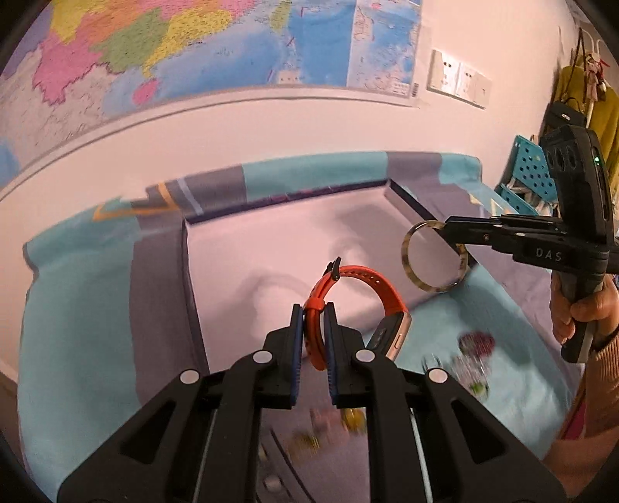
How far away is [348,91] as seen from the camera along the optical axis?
0.30 metres

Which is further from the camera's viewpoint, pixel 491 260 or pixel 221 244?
pixel 491 260

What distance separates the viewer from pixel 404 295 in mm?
233

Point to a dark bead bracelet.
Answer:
(477,341)

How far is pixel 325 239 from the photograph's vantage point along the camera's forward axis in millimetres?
279

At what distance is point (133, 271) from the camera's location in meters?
0.22

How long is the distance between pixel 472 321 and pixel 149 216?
437mm

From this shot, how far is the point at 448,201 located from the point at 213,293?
40.4 cm

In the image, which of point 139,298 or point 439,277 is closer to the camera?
point 139,298

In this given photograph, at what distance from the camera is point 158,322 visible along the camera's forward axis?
185mm

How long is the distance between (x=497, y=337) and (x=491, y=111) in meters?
0.60

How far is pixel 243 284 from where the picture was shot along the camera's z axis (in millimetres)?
226

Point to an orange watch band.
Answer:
[369,281]

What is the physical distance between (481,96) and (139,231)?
75.6cm

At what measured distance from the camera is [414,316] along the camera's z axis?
21.6 centimetres

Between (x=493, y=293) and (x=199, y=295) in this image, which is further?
(x=493, y=293)

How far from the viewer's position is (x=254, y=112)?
273 mm

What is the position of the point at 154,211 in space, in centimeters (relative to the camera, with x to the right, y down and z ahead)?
(-22.1, -5.4, 28.1)

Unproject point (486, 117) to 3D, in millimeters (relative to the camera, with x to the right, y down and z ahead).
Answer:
(476, -358, 438)

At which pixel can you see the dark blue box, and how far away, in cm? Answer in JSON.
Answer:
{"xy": [187, 248], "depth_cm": 22.7}

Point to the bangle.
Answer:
[404, 254]
